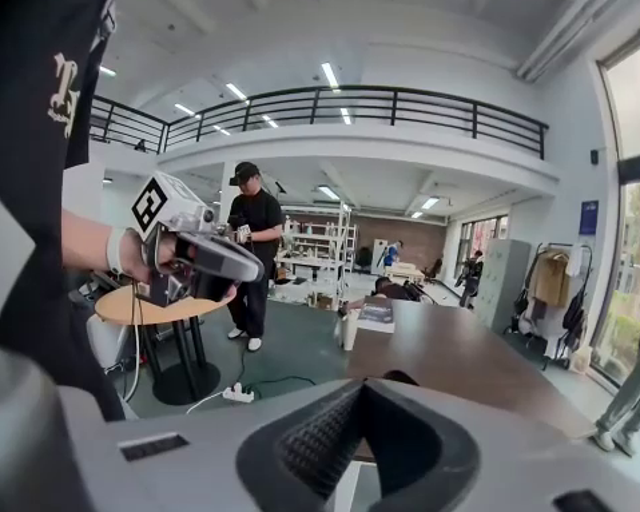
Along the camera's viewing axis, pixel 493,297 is 267.0 cm out.
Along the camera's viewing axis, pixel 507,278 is 245.8 cm out.
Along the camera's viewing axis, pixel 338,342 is 230.6 cm out.
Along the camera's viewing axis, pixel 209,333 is 238.1 cm out.
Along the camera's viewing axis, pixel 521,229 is 261.6 cm out.
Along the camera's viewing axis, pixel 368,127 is 275.0 cm out.
